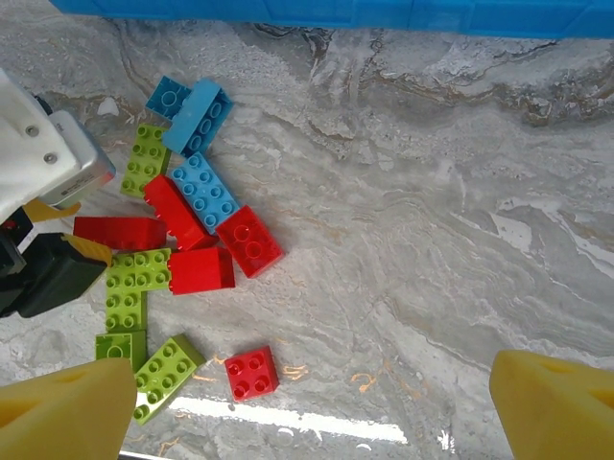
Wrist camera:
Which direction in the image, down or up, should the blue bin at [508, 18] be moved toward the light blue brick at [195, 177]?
down

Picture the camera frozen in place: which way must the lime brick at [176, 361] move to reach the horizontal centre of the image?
right

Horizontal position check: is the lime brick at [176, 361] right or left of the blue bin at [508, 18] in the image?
left

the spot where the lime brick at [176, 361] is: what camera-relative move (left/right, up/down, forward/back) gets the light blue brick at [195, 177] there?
0.010 m to the left, 0.143 m down, 0.018 m back

